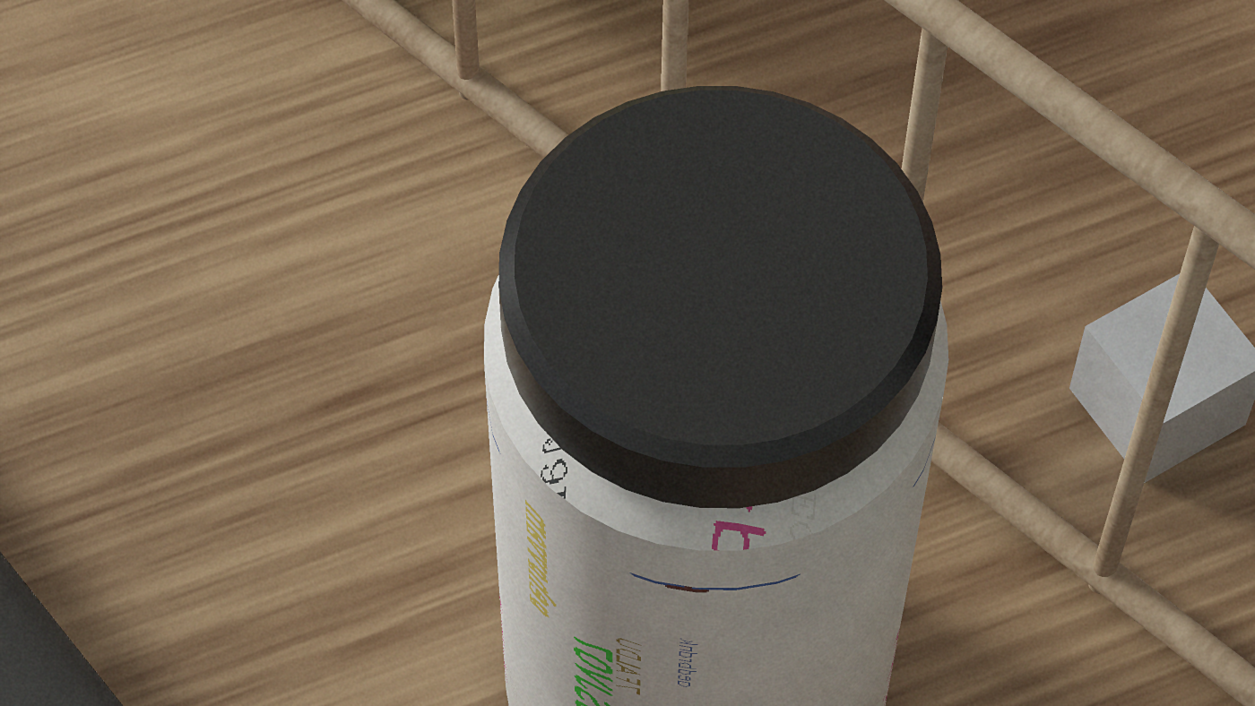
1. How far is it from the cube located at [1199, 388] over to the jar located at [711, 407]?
roughly 6.0 inches
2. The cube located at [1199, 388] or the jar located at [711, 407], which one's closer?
the jar
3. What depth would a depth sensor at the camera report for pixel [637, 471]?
roughly 15.8 inches
